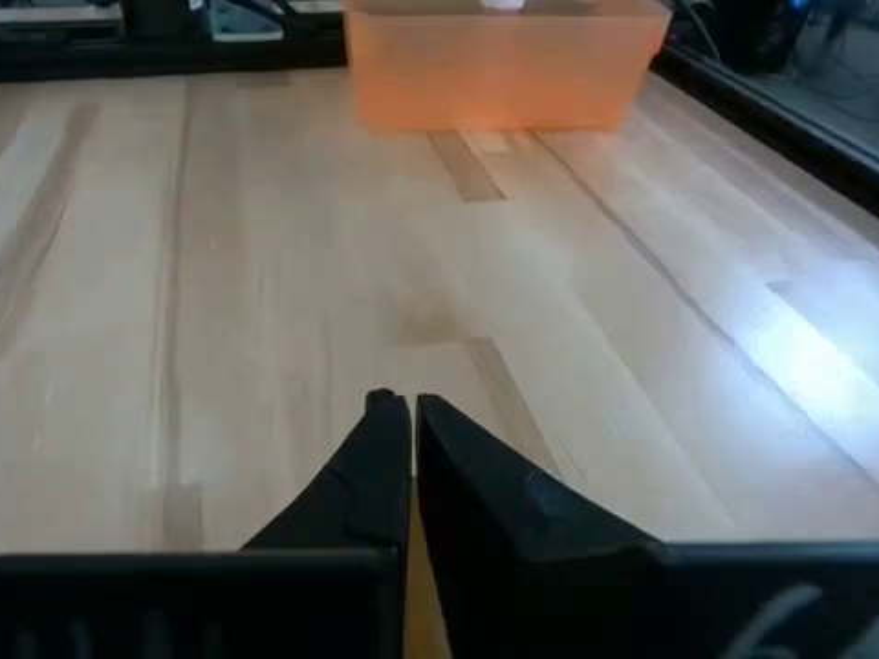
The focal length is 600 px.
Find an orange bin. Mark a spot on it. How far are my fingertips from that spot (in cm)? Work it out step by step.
Where the fingertips would meet: at (421, 424), depth ~ 10.9 cm
Orange bin: at (464, 66), depth ~ 33.4 cm
Ahead = object depth - fingertip depth = 33.4 - 10.9 = 22.5 cm
Right of the fingertips ~ 4.6 cm
Down from the fingertips ~ -16.3 cm
Total distance = sqrt(ahead**2 + right**2 + down**2) = sqrt(22.5**2 + 4.6**2 + (-16.3)**2) = 28.2 cm
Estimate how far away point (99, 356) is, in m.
0.216
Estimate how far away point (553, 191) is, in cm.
31.2
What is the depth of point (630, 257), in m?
0.270
